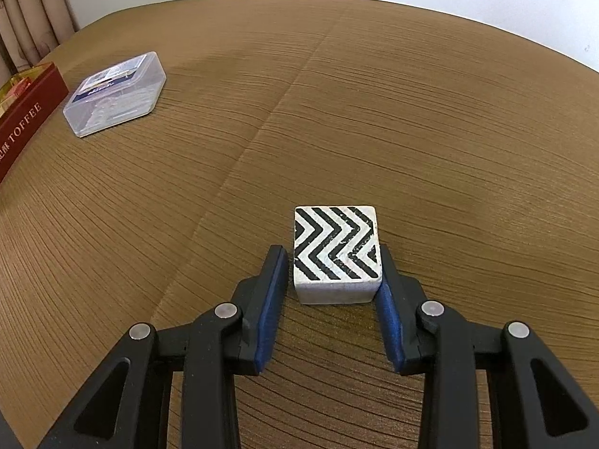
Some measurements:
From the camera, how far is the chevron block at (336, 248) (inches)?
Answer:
4.0
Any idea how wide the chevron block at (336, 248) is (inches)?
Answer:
1.2
